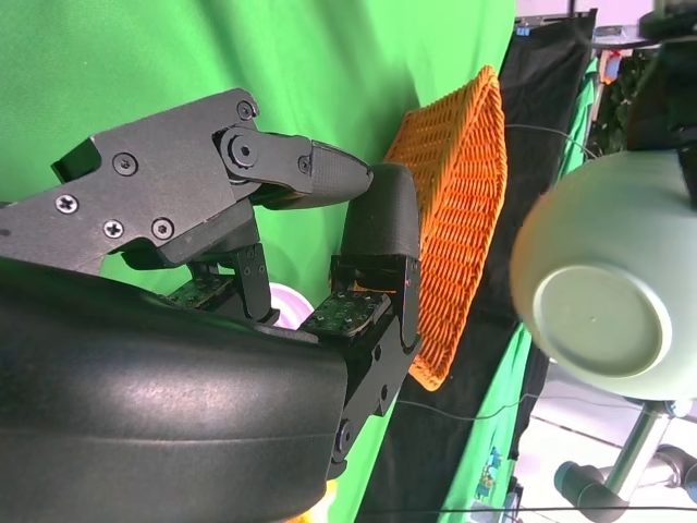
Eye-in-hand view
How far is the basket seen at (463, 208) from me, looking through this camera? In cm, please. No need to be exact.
52cm
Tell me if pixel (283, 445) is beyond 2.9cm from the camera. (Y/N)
Y
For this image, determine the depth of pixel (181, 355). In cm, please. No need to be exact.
5cm
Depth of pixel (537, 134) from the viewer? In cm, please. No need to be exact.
101cm
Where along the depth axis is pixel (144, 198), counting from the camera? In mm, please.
71mm
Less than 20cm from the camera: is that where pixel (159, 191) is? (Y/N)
Y
